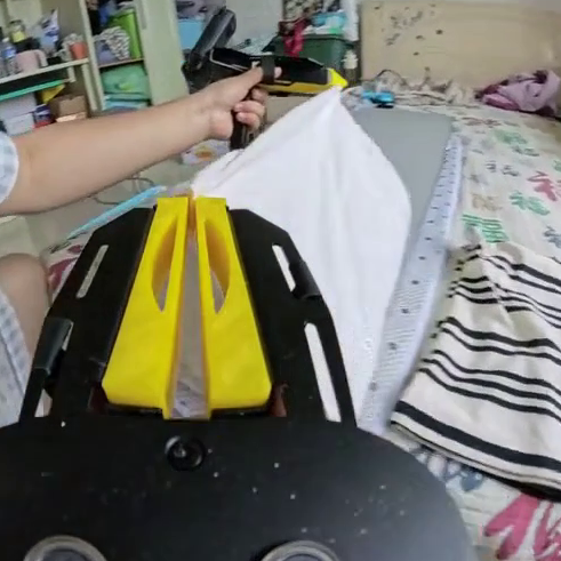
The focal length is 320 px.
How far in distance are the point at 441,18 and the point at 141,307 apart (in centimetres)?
296.4

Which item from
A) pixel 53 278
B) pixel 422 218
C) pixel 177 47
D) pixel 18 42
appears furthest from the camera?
pixel 177 47

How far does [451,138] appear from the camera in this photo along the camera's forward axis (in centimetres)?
121.1

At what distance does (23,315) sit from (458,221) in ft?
3.08

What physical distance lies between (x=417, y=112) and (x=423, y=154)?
849 millimetres

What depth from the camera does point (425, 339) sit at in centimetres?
44.0

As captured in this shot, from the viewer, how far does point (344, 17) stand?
206.4cm

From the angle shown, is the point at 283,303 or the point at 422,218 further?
the point at 422,218

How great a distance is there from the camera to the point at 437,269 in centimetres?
55.4

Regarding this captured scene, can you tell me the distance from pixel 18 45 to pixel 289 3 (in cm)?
251.2

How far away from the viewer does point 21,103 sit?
1.77 m

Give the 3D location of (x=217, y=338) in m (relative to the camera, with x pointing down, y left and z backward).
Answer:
(0.014, 0.014, -0.074)

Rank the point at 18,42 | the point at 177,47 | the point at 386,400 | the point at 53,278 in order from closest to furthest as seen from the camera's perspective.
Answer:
the point at 386,400 < the point at 53,278 < the point at 18,42 < the point at 177,47

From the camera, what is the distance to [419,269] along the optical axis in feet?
1.83

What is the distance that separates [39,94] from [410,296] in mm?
3097

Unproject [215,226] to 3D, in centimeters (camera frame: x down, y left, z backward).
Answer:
(-1.7, 2.1, -10.1)

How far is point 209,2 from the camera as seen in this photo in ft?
8.23

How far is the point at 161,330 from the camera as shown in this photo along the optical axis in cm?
7.2

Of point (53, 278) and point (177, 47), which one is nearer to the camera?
point (53, 278)

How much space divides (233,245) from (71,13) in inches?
121.72

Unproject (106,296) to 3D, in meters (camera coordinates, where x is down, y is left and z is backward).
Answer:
(0.005, 0.043, -0.073)

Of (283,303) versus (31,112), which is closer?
(283,303)

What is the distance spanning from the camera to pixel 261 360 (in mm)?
72
